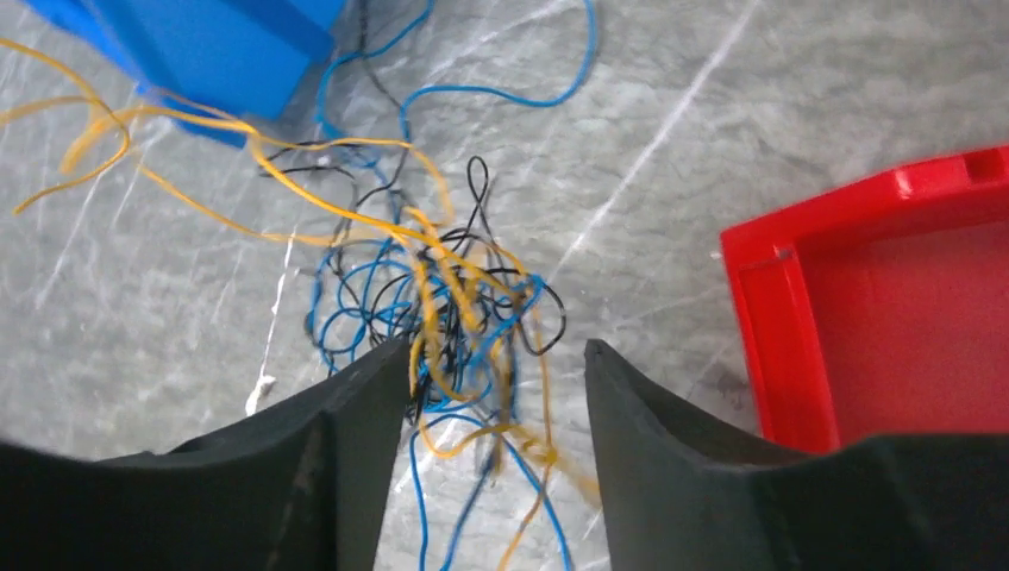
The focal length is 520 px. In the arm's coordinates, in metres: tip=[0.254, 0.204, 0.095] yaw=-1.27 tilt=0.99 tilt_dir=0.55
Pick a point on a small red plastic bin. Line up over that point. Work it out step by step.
Small red plastic bin: at (866, 268)
Spot straight below the gripper: (569, 338)
Offset right in the image ≈ 0.114 m
Offset up in the image ≈ 0.027 m
Image right, in the arm's axes = (cos(yaw), sin(yaw)) = (cos(-1.27), sin(-1.27)) = (0.296, -0.955)
Image up, in the arm's axes = (-sin(yaw), cos(yaw)) = (0.955, 0.296)
Move = offset right × image right + offset up × image up = 0.114 × (0.296, -0.955) + 0.027 × (0.955, 0.296) = (0.060, -0.101) m
New position = tip + move = (0.254, 0.204) + (0.060, -0.101) = (0.314, 0.103) m
Length of the move = √(0.060² + (-0.101)²) = 0.117 m
Lined up already (within 0.02 m)? 0.117 ≥ 0.02, so no
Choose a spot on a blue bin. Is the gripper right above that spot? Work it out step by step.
Blue bin: at (225, 52)
Spot straight below the gripper: (569, 338)
Offset right in the image ≈ -0.142 m
Offset up in the image ≈ 0.128 m
Image right, in the arm's axes = (cos(yaw), sin(yaw)) = (cos(-1.27), sin(-1.27)) = (0.296, -0.955)
Image up, in the arm's axes = (-sin(yaw), cos(yaw)) = (0.955, 0.296)
Move = offset right × image right + offset up × image up = -0.142 × (0.296, -0.955) + 0.128 × (0.955, 0.296) = (0.080, 0.173) m
New position = tip + move = (0.254, 0.204) + (0.080, 0.173) = (0.334, 0.377) m
Length of the move = √(0.080² + 0.173²) = 0.191 m
Lined up (within 0.02 m)? 0.191 ≥ 0.02, so no
